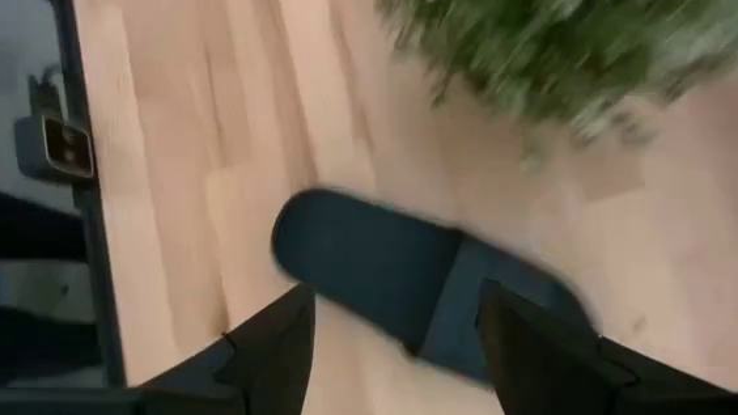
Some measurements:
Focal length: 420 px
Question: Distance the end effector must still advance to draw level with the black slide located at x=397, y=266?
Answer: Approx. 179 millimeters.

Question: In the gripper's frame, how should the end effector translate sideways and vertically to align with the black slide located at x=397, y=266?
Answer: 20 millimeters right, 77 millimeters down.

